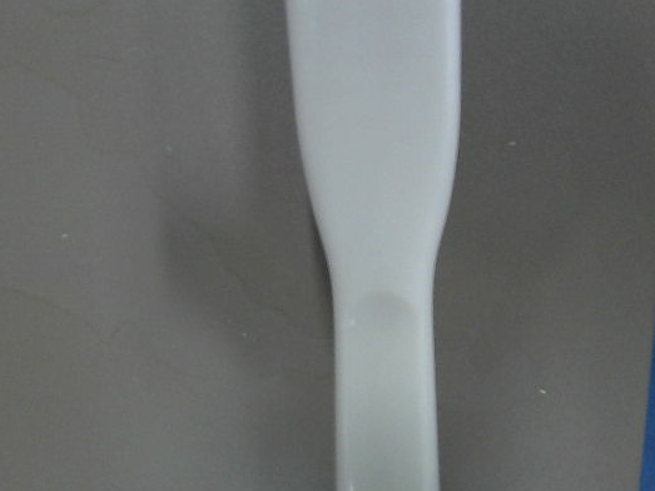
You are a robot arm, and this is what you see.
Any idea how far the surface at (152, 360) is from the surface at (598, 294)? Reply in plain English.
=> Looks like 15.6 cm.
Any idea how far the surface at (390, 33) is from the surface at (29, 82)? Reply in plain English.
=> Looks like 13.4 cm.
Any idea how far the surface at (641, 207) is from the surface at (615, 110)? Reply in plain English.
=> Looks like 3.3 cm.
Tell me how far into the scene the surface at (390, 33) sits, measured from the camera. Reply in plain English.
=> Depth: 12.1 cm.
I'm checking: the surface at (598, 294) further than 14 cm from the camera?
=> Yes.
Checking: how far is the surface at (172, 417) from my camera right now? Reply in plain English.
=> The camera is 21.2 cm from the surface at (172, 417).
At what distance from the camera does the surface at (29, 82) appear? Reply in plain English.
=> Roughly 19.3 cm.
